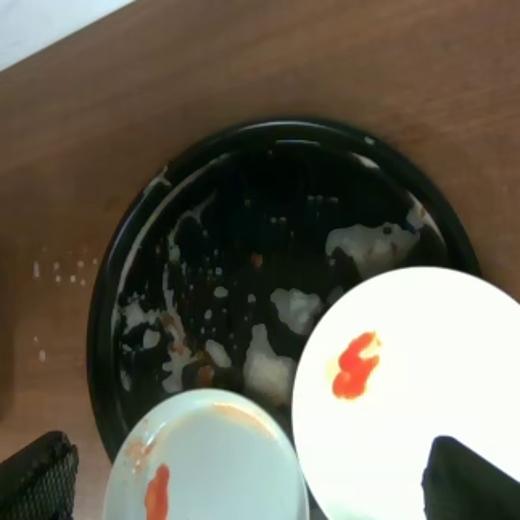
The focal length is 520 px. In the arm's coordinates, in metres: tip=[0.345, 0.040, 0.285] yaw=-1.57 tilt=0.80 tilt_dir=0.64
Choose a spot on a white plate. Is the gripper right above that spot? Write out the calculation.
White plate: pixel (467, 383)
Going straight down, the gripper lands at: (477, 396)
Gap right in the picture ≈ -0.006 m
Gap up in the picture ≈ 0.008 m
Picture right, in the arm's axes = (cos(yaw), sin(yaw)) = (cos(-1.57), sin(-1.57)) = (0.001, -1.000)
Picture up, in the arm's axes = (-sin(yaw), cos(yaw)) = (1.000, 0.001)
Move = gap right · picture right + gap up · picture up = -0.006 · (0.001, -1.000) + 0.008 · (1.000, 0.001) = (0.008, 0.006) m
Target = tip + move = (0.345, 0.040) + (0.008, 0.006) = (0.353, 0.046) m
Length of the move = √(0.008² + 0.006²) = 0.010 m
Lined up (within 0.02 m)? 0.010 < 0.02, so yes
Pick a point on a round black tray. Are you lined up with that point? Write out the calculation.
Round black tray: pixel (227, 224)
Going straight down, the gripper lands at: (477, 396)
Gap right in the picture ≈ -0.199 m
Gap up in the picture ≈ 0.142 m
Picture right, in the arm's axes = (cos(yaw), sin(yaw)) = (cos(-1.57), sin(-1.57)) = (0.001, -1.000)
Picture up, in the arm's axes = (-sin(yaw), cos(yaw)) = (1.000, 0.001)
Move = gap right · picture right + gap up · picture up = -0.199 · (0.001, -1.000) + 0.142 · (1.000, 0.001) = (0.142, 0.199) m
Target = tip + move = (0.345, 0.040) + (0.142, 0.199) = (0.487, 0.239) m
Length of the move = √(0.142² + 0.199²) = 0.244 m
Lined up (within 0.02 m)? 0.244 ≥ 0.02, so no
